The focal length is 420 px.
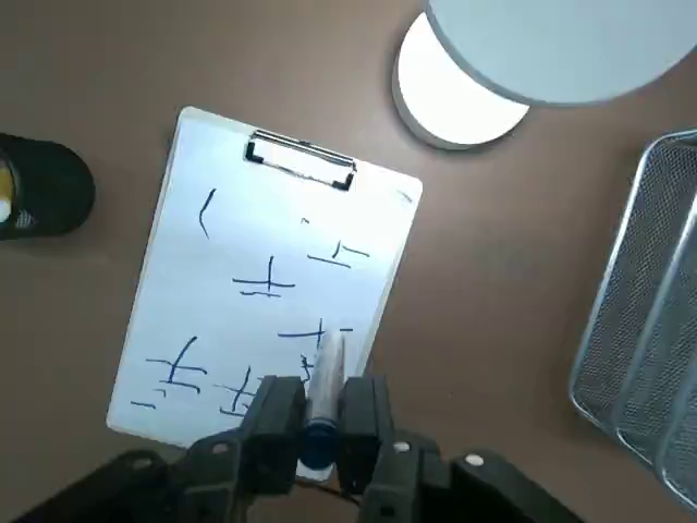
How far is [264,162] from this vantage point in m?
0.367

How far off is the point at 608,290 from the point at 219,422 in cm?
37.3

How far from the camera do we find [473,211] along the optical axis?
1.275ft

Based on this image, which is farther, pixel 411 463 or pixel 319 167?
pixel 319 167

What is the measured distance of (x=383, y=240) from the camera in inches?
15.20

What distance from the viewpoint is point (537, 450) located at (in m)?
0.430

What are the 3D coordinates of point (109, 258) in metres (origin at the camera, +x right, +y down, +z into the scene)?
(-0.219, -0.006, 0.378)

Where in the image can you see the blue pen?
[323,381]

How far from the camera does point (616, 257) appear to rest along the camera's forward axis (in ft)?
1.162

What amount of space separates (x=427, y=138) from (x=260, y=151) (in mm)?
145

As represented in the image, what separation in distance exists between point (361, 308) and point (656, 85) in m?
0.338

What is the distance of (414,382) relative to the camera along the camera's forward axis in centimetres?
41.1

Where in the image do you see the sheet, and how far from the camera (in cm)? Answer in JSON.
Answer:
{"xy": [273, 306], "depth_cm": 39.0}

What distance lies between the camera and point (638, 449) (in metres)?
0.286

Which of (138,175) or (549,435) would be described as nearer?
(138,175)

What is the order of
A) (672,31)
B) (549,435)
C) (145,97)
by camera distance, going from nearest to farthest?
(672,31), (145,97), (549,435)

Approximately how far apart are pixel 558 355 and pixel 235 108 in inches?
15.08

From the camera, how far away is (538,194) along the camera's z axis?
1.278 ft

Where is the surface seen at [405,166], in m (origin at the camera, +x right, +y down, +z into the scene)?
(0.048, -0.090, 0.380)
